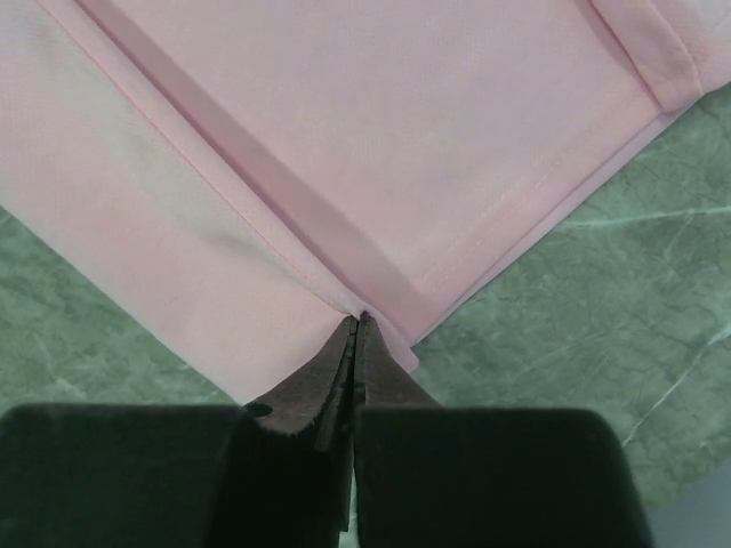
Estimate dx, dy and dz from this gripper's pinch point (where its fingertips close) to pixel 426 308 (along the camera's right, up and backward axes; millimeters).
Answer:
(27, 3, -34)

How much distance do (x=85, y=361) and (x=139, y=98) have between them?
109mm

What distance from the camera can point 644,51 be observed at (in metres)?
0.16

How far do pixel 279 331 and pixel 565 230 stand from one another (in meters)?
0.12

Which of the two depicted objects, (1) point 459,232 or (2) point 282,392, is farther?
(1) point 459,232

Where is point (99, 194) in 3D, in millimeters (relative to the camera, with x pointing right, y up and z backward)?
(-103, 29, -167)

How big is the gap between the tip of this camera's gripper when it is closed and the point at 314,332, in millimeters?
37

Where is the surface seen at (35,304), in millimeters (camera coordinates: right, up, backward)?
(-135, -13, -177)

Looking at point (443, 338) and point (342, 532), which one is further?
point (443, 338)

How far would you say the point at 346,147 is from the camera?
0.17m

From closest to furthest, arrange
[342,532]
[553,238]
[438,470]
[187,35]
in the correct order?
1. [438,470]
2. [342,532]
3. [187,35]
4. [553,238]

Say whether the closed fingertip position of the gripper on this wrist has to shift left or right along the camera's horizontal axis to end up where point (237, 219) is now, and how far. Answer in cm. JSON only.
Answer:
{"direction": "left", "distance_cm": 4.6}

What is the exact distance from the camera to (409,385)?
0.290 feet

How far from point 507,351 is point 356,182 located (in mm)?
96

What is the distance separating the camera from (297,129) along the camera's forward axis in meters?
0.17

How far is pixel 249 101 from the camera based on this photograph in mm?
162

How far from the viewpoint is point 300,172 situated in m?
0.17

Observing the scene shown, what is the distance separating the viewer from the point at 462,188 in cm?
17.3

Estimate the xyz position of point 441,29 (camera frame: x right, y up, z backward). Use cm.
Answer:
(2.4, 8.6, -15.8)

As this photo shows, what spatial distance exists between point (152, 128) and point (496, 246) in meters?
0.14

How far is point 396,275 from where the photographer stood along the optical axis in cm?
18.0

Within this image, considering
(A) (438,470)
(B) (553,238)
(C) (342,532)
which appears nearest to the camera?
(A) (438,470)

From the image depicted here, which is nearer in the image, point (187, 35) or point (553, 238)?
point (187, 35)

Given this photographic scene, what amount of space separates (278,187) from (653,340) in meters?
0.17

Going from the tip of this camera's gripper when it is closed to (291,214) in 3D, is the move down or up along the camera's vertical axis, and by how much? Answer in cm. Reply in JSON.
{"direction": "up", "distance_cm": 4.0}

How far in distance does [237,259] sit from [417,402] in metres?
0.12

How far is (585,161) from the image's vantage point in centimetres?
17.2
